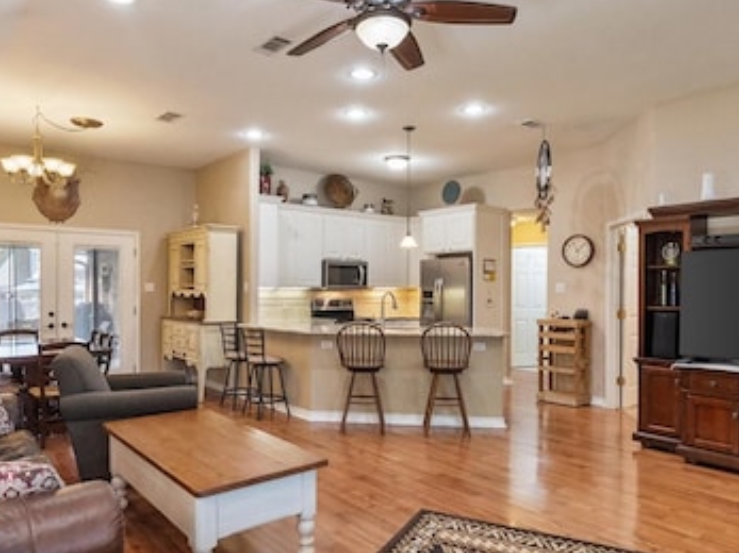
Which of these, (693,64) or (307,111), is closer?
(693,64)

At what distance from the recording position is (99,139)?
627 cm

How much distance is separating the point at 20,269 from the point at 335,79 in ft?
14.9

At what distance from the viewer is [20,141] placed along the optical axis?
6.41m

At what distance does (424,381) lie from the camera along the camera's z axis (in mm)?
5323

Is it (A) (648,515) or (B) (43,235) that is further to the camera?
(B) (43,235)

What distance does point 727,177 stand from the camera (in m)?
4.69

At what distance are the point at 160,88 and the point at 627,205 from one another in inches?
185

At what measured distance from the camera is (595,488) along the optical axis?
12.2 feet

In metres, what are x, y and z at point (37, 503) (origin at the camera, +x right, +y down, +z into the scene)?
(-1.02, 0.70, 1.67)

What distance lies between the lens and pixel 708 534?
3.02 meters

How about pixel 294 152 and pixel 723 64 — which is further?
pixel 294 152

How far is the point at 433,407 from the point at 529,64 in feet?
9.72

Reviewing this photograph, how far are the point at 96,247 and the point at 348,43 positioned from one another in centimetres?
470

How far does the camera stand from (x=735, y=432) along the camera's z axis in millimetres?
4064

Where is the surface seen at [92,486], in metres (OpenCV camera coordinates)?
(-0.92, 0.69, 1.81)

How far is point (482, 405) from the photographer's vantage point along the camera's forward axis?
5220 mm

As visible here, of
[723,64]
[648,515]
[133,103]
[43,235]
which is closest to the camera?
[648,515]

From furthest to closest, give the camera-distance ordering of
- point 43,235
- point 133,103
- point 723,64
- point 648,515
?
1. point 43,235
2. point 133,103
3. point 723,64
4. point 648,515

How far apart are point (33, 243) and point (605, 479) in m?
6.48

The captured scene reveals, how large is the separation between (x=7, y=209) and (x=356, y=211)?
4.26 m

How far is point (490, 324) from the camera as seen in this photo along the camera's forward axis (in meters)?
7.62

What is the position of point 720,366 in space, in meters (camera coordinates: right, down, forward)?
(2.58, 0.67, 4.24)
